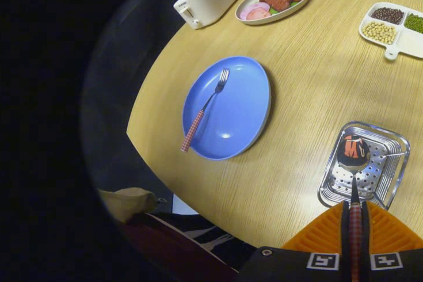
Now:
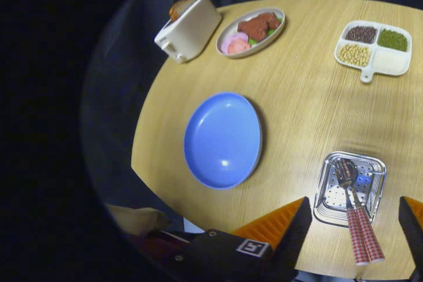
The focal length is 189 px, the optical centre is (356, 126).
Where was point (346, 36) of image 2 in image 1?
[372, 15]
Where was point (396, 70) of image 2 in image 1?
[421, 53]
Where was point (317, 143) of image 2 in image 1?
[330, 115]
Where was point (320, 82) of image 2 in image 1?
[341, 55]
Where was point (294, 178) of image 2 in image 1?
[299, 152]
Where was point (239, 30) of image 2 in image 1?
[261, 0]
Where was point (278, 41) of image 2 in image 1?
[300, 12]
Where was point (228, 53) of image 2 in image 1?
[247, 20]
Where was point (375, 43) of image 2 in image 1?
[402, 25]
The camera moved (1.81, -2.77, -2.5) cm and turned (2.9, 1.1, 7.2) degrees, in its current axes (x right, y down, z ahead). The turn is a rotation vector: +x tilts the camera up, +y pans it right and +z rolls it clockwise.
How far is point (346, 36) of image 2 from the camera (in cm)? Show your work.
Same point in image 1: (372, 15)
Lens distortion: too large to triangulate
Depth by eye ≈ 36.2 cm
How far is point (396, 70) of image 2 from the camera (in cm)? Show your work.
Same point in image 1: (421, 53)
Lens distortion: too large to triangulate
Depth by eye ≈ 33.7 cm
